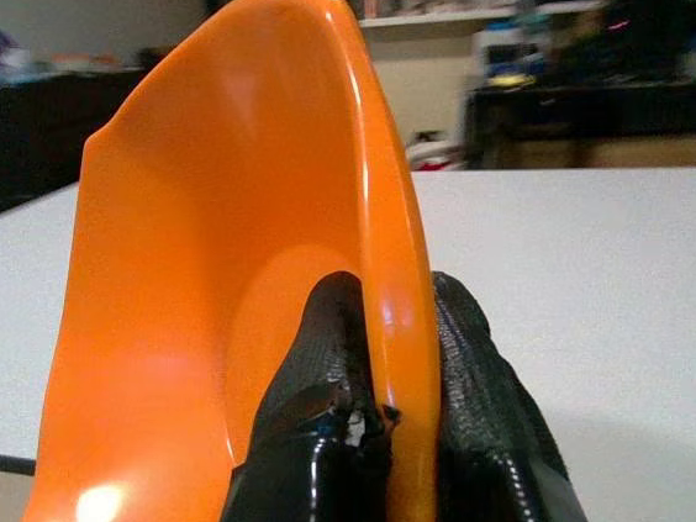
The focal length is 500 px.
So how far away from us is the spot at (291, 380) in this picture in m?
0.063 m
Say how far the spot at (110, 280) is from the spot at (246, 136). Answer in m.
0.088 m
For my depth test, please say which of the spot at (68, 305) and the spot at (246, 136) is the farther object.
The spot at (68, 305)
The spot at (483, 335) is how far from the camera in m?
0.068 m
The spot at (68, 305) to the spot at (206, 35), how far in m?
0.123 m
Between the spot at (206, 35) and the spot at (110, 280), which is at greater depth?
The spot at (110, 280)
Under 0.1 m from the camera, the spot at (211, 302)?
Nope
